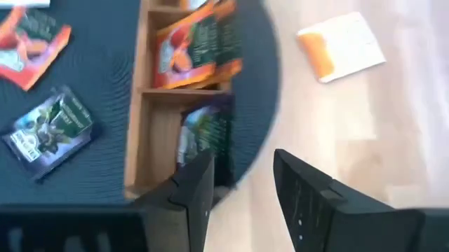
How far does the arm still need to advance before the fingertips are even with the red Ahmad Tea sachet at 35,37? 0.15m
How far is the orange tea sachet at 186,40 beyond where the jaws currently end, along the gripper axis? 0.11m
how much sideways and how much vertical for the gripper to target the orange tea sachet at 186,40 0.04m left, 0.05m up
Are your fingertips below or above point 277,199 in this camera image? above
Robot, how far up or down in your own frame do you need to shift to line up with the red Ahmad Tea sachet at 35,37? 0.06m up
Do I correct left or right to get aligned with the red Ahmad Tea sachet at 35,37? left
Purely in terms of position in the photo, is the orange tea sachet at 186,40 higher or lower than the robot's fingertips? higher
